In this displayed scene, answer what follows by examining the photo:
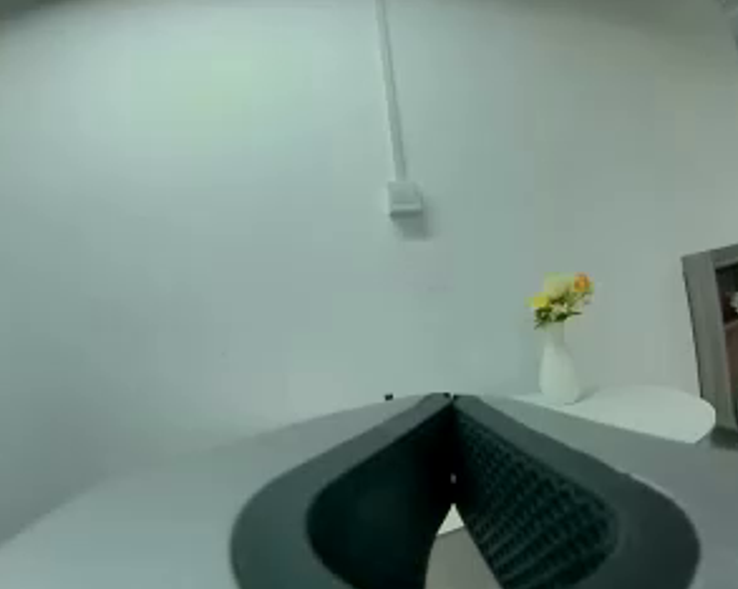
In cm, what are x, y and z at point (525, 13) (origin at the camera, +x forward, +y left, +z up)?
(107.8, -54.9, 103.7)

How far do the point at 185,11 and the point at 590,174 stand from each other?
1.486 metres

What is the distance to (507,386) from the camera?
1.077 m

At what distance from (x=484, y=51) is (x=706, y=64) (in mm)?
1251

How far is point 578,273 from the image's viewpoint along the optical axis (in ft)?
3.575

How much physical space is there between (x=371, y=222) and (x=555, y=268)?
58.4 cm

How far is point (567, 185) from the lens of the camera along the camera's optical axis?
108.7 centimetres

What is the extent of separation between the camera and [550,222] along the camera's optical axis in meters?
1.084

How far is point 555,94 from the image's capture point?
42.65 inches

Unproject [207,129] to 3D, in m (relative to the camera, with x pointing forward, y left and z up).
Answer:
(1.028, 0.484, 0.455)

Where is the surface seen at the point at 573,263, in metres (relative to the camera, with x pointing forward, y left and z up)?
(1.089, -0.640, 0.082)

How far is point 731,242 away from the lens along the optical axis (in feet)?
3.747

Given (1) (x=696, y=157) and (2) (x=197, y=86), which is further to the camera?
(1) (x=696, y=157)

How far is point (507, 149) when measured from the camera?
3.525 ft

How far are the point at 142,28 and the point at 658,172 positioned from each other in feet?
6.289

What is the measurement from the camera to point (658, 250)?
1113 mm

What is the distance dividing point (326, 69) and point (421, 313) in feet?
2.590

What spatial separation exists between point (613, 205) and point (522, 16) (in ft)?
2.603

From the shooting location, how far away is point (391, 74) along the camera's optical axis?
1052 mm
